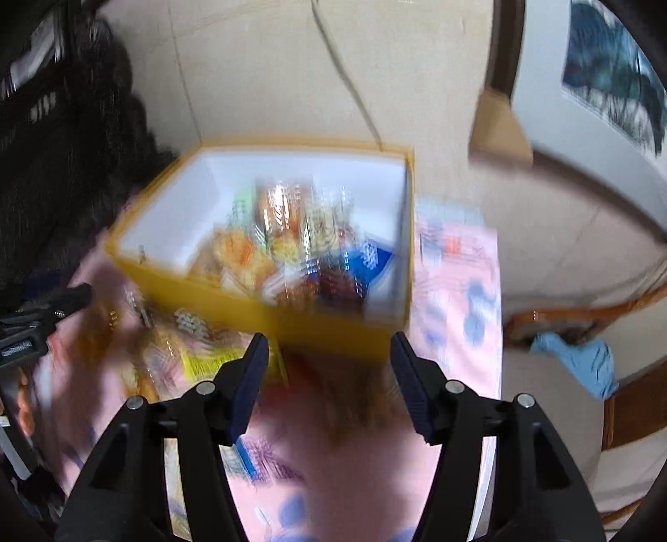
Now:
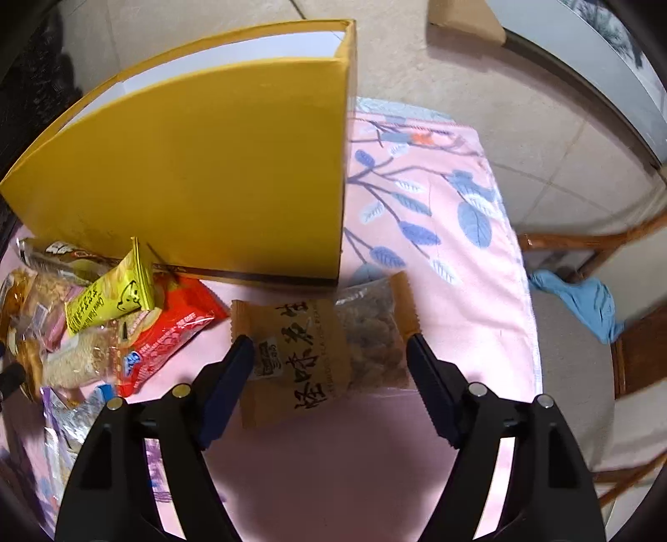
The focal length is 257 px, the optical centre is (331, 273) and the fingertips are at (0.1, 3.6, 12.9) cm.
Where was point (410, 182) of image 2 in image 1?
[436, 294]
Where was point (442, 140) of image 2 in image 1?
[468, 252]
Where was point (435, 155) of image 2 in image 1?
[459, 267]
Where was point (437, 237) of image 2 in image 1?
[445, 341]
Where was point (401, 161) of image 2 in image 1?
[433, 275]
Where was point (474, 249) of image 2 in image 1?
[469, 350]
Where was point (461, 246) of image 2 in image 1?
[461, 348]
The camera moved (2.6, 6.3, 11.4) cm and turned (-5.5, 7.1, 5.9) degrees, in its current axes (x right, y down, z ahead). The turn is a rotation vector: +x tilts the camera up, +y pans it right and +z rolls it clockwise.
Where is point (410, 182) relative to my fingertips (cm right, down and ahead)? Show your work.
In image 1: (436, 294)
Lens distortion: too large to triangulate
Depth ≈ 19.9 cm
Right of the camera ≈ 6.7 cm
Down from the camera ≈ -7.6 cm
Offset = (right, down, depth) − fingertips = (6.7, -7.6, 19.9) − (0.1, 3.6, 12.9) = (6.6, -11.2, 7.0) cm
Would the fingertips close on that exact spot? no
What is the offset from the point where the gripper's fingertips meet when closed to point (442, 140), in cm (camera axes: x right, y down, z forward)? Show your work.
In image 1: (468, 252)
Lens distortion: too large to triangulate
Depth ≈ 24.0 cm
Right of the camera ≈ 12.5 cm
Down from the camera ≈ -14.8 cm
Offset = (right, down, depth) − fingertips = (12.5, -14.8, 24.0) − (0.1, 3.6, 12.9) = (12.4, -18.4, 11.1) cm
Would the fingertips close on that exact spot? no
